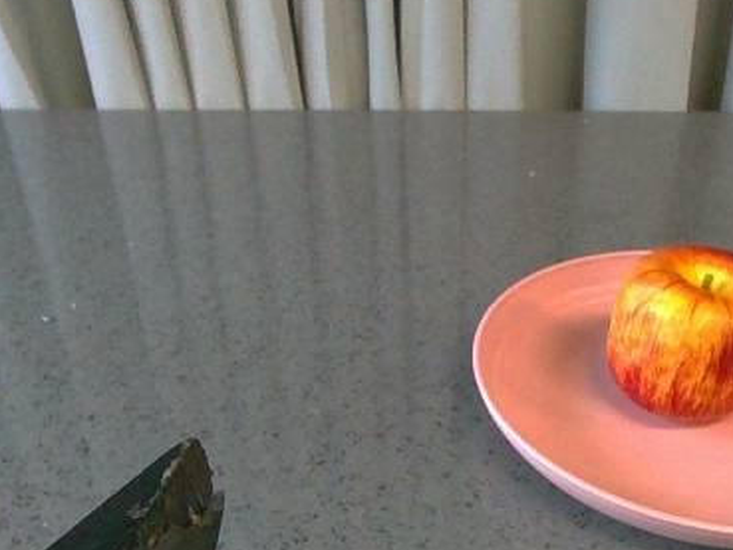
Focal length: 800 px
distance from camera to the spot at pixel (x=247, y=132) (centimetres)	69.2
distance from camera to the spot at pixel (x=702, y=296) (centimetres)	29.1
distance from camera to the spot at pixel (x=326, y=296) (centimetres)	44.1
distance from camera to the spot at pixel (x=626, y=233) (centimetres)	49.1
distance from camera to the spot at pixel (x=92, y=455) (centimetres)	33.7
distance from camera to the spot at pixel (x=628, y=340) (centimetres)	30.8
